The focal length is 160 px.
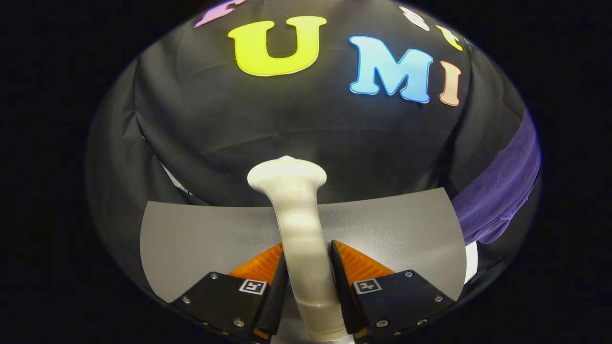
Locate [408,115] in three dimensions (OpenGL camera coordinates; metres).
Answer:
(0.426, 0.312, -0.528)

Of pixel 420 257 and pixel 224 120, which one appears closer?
pixel 420 257

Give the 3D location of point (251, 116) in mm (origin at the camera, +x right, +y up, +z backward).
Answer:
(-210, 254, -497)

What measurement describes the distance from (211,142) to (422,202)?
0.678 meters

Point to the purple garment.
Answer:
(497,191)

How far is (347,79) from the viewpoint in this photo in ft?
1.424

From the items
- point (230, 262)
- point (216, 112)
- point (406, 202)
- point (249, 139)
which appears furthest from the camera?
point (249, 139)

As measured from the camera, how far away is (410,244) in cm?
15.5

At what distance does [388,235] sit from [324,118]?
20.56 inches

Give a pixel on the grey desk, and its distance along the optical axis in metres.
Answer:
[191,234], 0.151 metres

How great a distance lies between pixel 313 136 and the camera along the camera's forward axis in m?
0.608

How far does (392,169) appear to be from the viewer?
781mm

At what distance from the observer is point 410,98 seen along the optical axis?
458 mm

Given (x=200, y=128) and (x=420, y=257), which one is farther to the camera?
(x=200, y=128)

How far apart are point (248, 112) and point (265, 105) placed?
66 mm

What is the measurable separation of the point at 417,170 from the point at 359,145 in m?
0.489

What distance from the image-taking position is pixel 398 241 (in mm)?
159

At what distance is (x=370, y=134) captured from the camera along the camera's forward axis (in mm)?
616

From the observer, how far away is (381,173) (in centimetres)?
79.5
